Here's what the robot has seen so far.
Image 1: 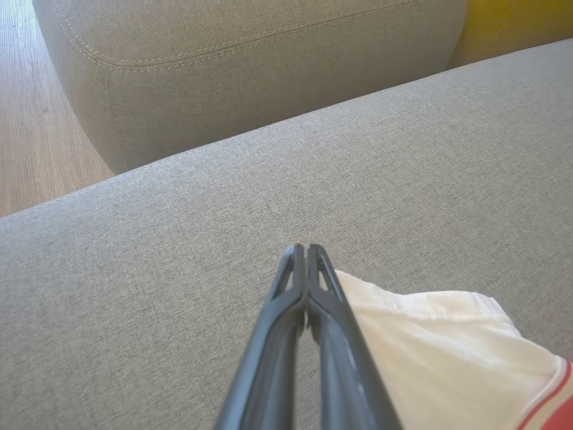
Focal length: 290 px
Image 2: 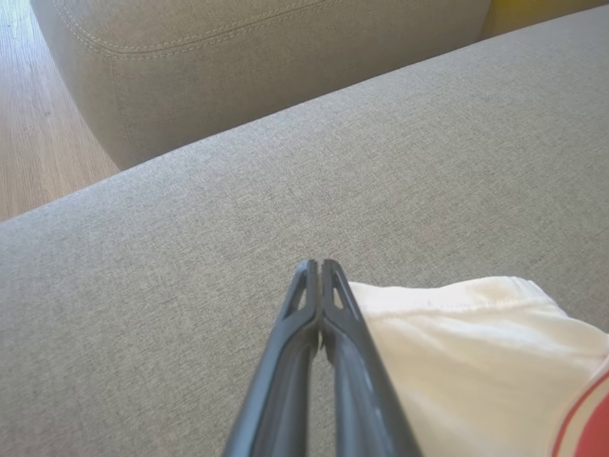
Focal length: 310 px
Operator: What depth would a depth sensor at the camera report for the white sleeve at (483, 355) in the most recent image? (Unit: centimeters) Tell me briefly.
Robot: Depth: 12.8cm.
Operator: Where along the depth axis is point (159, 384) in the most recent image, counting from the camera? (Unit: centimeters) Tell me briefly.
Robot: Close to 13.2cm.
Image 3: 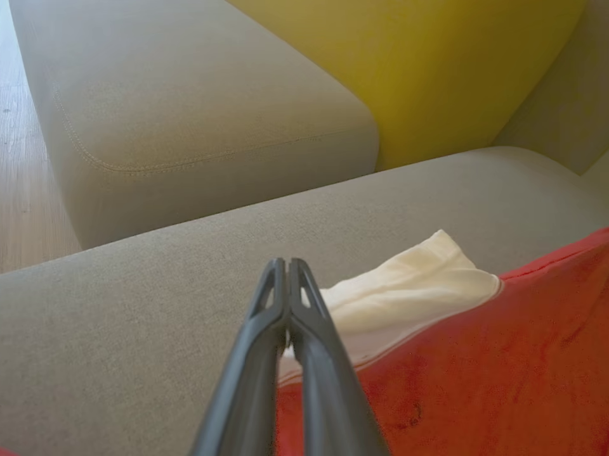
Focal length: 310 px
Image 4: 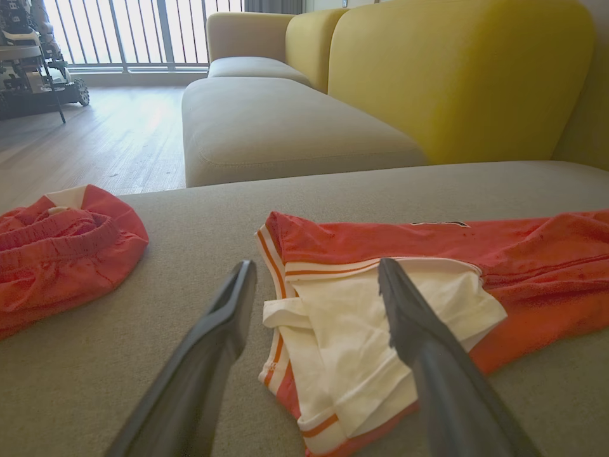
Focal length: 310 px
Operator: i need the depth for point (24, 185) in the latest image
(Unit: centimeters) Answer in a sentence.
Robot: Point (24, 185) in the latest image sits about 129.7cm away.
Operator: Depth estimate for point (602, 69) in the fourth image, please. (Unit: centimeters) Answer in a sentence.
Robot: I'd say 66.0cm.
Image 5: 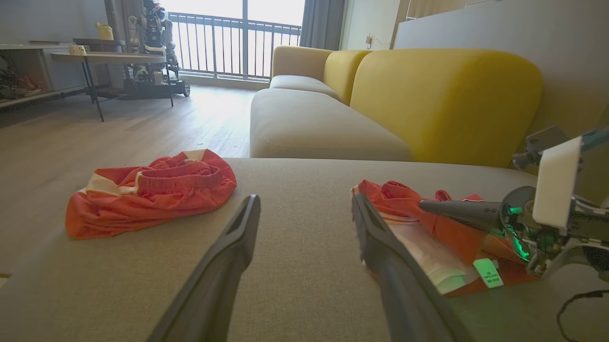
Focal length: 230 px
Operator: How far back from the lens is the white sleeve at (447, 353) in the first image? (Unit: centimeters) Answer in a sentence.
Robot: That's 12.8cm.
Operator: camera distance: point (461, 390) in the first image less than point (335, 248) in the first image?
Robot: yep
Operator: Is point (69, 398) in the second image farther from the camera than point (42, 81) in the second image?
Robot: nope
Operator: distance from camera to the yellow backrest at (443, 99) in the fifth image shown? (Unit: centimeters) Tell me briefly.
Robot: Close to 76.1cm.
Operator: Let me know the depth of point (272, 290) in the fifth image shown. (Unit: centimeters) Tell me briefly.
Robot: 23.8cm or so.
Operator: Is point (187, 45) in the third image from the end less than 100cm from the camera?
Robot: yep
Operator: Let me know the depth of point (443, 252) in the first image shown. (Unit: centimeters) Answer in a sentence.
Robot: Its depth is about 16.8cm.
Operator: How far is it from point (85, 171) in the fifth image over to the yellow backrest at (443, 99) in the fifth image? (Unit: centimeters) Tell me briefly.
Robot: Estimated: 158.8cm.
